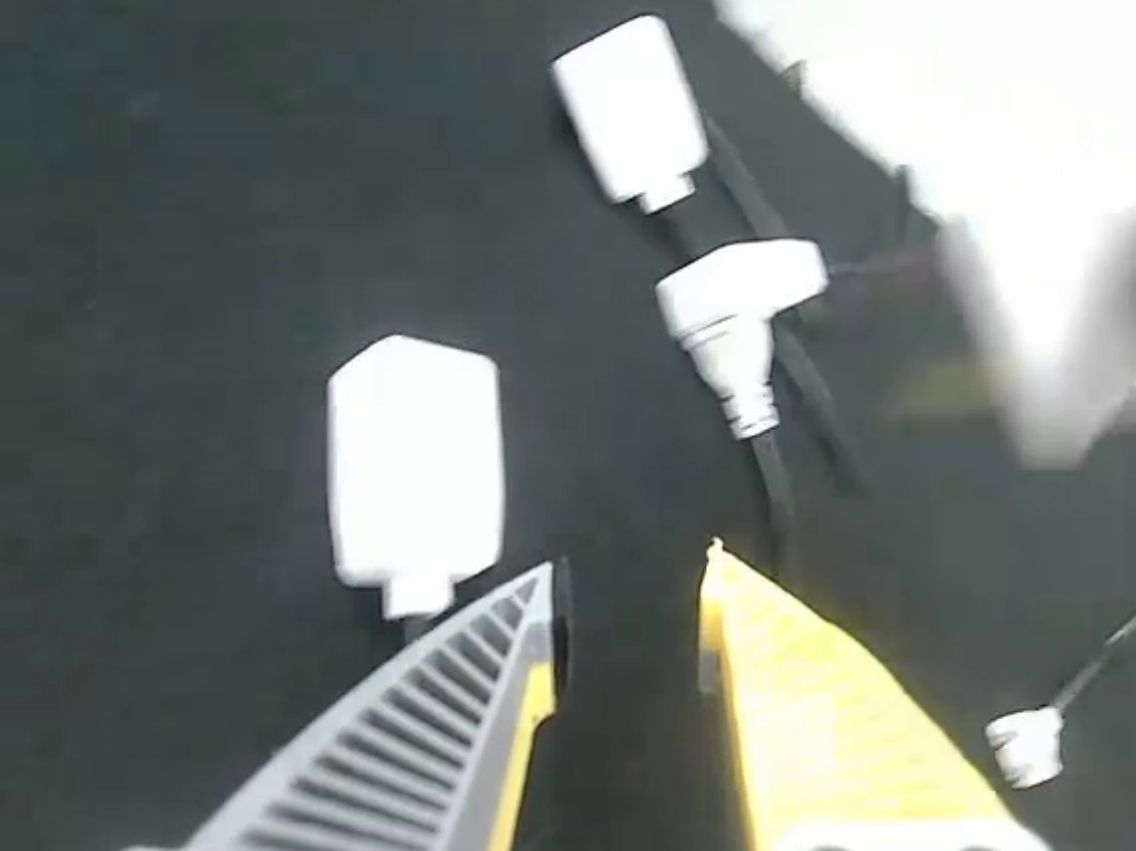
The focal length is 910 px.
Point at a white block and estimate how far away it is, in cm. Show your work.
Position in the image: (414, 454)
Opposite edges: (416, 340), (416, 615)
Apparent size = 615 - 340 = 275 px
True size ≈ 5.7 cm
Distance from the camera = focal length * true size / apparent size = 910 * 5.7 / 275 = 18.9 cm
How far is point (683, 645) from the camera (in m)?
0.246
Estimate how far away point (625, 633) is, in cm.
23.3
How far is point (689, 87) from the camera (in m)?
0.359
